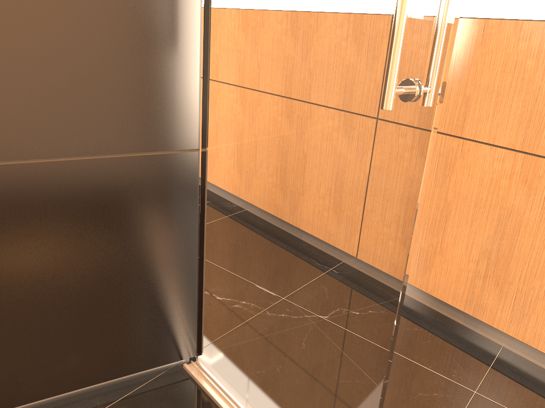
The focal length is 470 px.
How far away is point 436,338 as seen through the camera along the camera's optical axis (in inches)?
89.6

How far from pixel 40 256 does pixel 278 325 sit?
0.79 m

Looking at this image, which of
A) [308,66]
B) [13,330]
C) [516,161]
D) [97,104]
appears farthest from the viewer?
[516,161]

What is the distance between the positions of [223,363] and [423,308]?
1.24 metres

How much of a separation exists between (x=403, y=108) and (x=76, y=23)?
3.10 feet

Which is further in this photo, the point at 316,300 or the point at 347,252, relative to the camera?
the point at 316,300

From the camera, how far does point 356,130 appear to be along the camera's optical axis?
109 centimetres

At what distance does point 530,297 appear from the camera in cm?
206

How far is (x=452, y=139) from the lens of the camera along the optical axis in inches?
87.1

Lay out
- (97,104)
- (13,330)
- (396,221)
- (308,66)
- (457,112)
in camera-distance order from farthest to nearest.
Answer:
(457,112) → (13,330) → (97,104) → (308,66) → (396,221)

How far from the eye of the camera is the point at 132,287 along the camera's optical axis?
66.9 inches

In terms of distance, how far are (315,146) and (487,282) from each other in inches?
56.5

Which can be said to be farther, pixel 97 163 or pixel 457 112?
pixel 457 112

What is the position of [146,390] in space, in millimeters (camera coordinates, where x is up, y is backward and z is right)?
(-723, -1830, -488)

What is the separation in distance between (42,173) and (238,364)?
3.02 feet

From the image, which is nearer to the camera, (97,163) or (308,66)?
(308,66)

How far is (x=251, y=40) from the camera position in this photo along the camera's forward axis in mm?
1320

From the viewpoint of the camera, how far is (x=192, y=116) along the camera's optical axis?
1.59 metres

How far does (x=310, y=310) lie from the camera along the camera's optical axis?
1.33 metres

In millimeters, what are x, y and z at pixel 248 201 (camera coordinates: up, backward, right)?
(7, -1466, -74)

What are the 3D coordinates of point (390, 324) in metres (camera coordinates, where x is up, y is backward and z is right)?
(-0.28, -1.11, 0.28)

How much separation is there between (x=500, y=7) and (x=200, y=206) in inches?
58.1

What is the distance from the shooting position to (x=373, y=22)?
1.00 meters
